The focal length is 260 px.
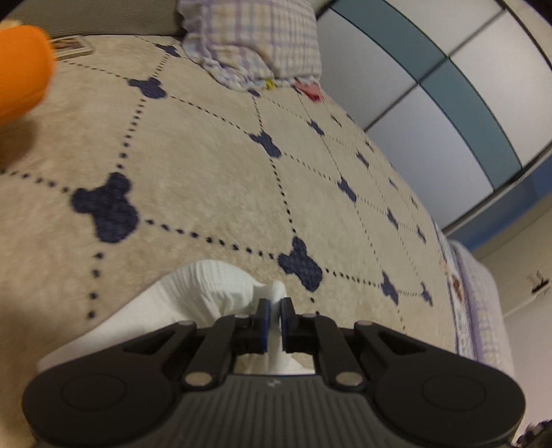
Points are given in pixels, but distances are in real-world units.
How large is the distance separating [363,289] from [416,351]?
0.274 metres

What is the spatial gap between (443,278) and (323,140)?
0.571 m

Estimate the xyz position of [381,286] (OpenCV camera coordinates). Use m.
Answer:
(0.169, 0.068, 0.378)

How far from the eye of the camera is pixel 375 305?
1.106 feet

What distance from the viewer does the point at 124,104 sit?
0.233 metres

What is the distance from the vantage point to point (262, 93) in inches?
21.31

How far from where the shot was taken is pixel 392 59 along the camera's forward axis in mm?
1154

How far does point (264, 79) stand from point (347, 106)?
109.1 centimetres

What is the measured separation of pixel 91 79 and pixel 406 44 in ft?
5.490

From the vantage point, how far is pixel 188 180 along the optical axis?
242mm

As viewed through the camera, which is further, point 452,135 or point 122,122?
point 452,135

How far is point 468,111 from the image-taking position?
1.089 meters

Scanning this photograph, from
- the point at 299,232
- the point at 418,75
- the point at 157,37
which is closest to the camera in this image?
the point at 299,232

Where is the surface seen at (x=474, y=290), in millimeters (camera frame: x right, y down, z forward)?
(845, 203, 834)

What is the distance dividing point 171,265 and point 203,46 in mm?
508

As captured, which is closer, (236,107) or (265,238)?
(265,238)

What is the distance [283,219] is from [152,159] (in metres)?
0.163

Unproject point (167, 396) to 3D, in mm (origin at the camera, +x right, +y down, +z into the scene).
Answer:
(-26, 37, 51)

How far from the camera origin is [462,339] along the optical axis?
562mm

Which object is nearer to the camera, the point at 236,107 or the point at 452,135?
the point at 236,107

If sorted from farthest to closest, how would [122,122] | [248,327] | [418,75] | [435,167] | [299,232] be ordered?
[435,167]
[418,75]
[299,232]
[122,122]
[248,327]

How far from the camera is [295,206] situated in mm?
336

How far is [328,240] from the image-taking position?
0.345 meters
